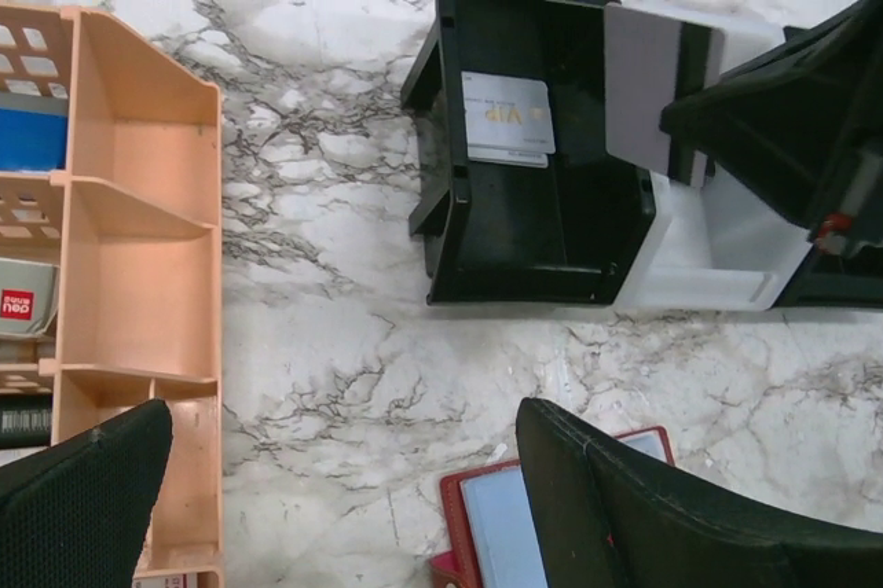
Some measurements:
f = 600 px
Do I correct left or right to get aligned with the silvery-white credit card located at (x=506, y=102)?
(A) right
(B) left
A
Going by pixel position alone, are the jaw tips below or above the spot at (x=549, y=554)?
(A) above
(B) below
A
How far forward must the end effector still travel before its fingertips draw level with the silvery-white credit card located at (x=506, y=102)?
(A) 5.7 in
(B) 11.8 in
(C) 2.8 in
B
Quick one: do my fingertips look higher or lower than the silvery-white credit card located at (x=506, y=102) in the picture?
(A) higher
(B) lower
B
